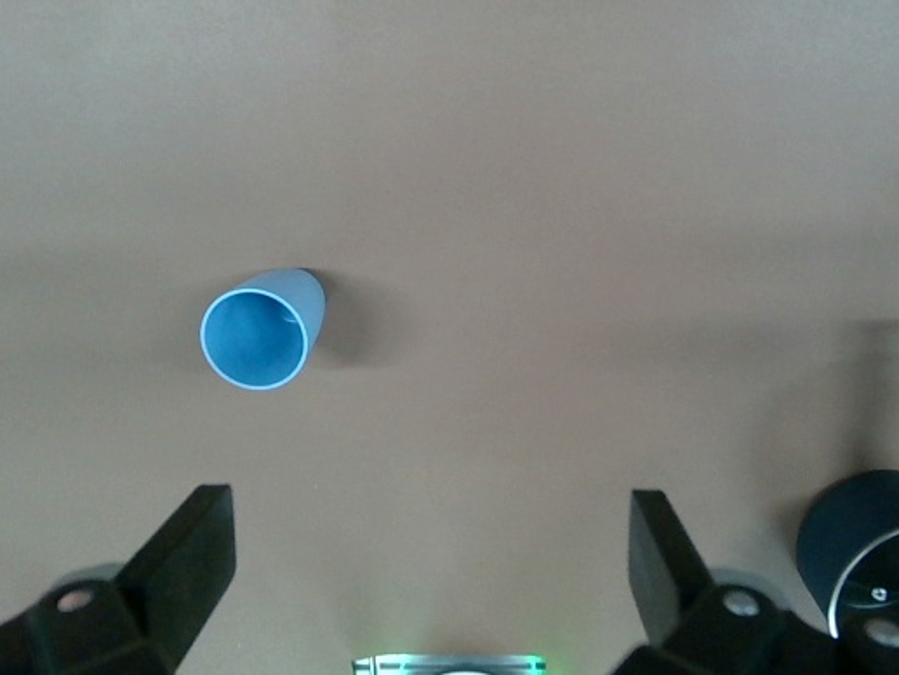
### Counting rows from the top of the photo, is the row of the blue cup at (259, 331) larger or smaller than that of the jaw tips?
Smaller

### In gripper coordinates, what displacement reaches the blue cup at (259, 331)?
Left 16.9 centimeters; down 4.4 centimeters; forward 38.9 centimeters

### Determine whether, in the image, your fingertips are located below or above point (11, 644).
Above

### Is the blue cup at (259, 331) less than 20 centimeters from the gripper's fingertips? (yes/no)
No

